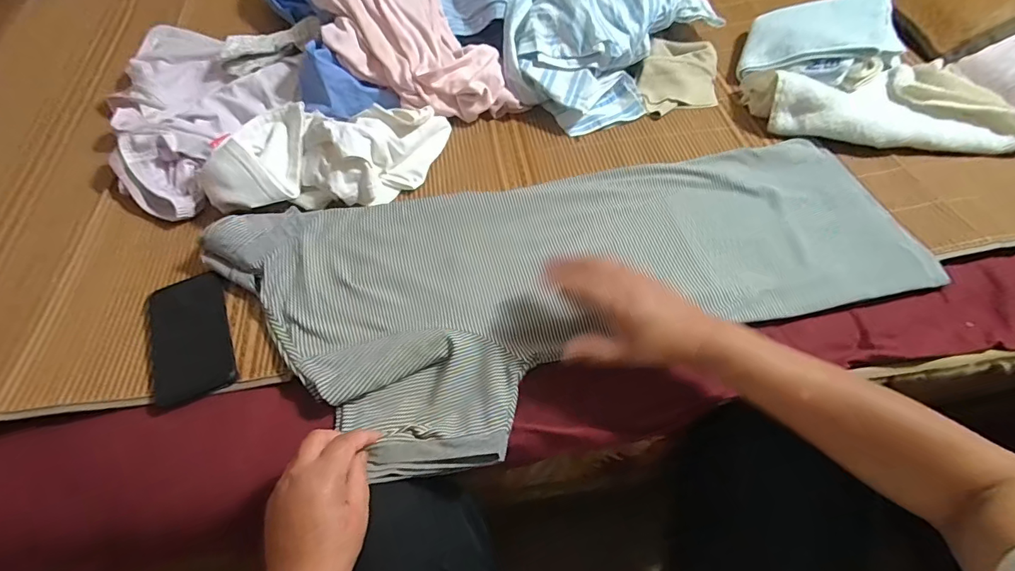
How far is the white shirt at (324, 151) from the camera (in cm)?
63.5
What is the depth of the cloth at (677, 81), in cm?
74.5
